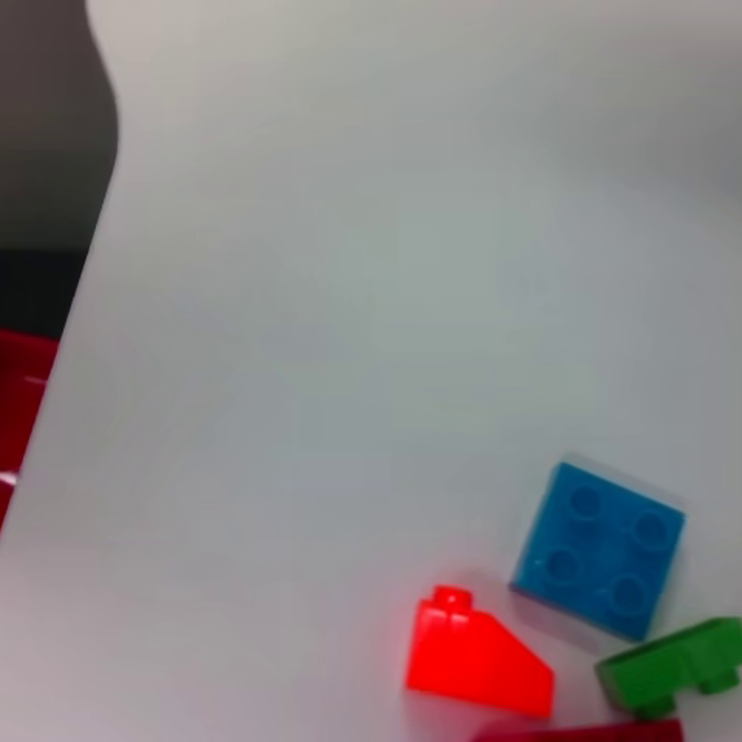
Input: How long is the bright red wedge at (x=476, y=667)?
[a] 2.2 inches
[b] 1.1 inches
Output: b
